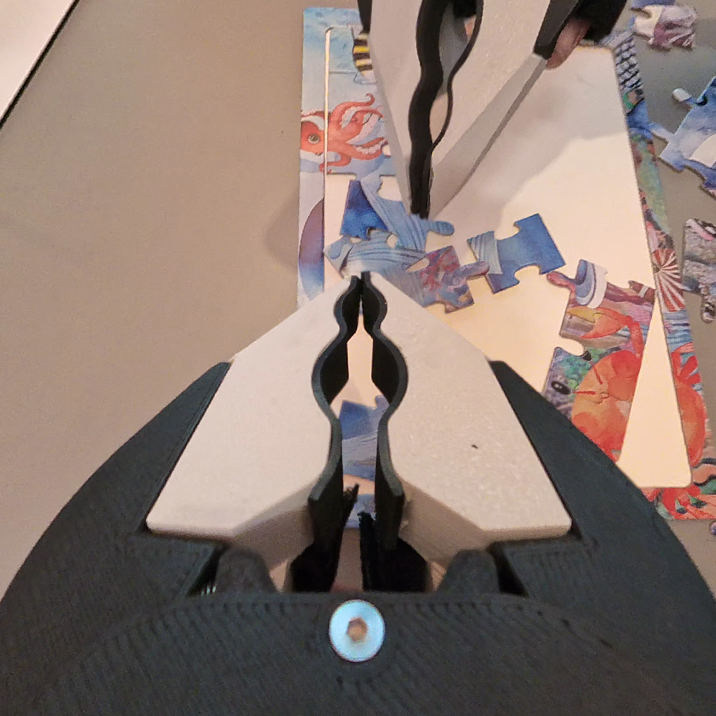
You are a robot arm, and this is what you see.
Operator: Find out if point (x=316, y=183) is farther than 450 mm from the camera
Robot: no
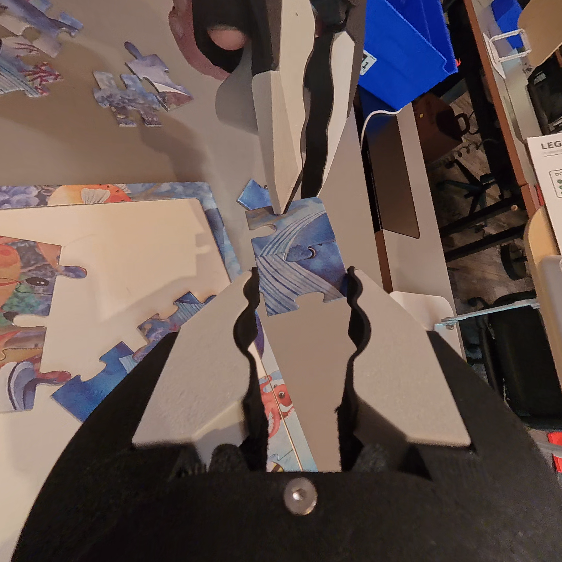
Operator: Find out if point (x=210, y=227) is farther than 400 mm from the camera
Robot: no
